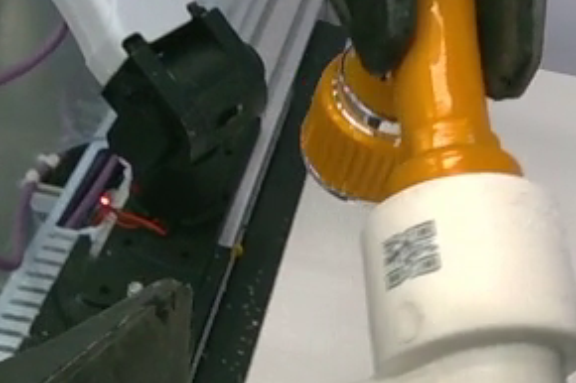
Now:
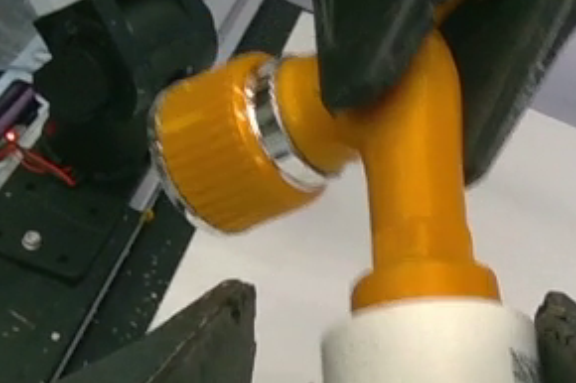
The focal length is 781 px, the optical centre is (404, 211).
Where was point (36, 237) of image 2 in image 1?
[140, 287]
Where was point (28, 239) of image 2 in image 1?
[133, 289]
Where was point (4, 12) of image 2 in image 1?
[81, 91]
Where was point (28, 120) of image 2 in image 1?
[117, 183]
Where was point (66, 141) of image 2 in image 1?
[151, 196]
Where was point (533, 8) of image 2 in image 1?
moved
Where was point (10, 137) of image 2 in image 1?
[104, 202]
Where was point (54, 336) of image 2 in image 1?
hidden
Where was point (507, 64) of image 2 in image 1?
moved
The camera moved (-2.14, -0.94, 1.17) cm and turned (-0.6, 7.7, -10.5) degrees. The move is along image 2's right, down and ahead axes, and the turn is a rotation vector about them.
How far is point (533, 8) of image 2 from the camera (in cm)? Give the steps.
Match in image 1: it moved, so can't triangulate
Estimated depth ≈ 16.5 cm
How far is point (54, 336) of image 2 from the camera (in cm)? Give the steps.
Match in image 1: hidden, so can't triangulate
Estimated depth ≈ 43.3 cm
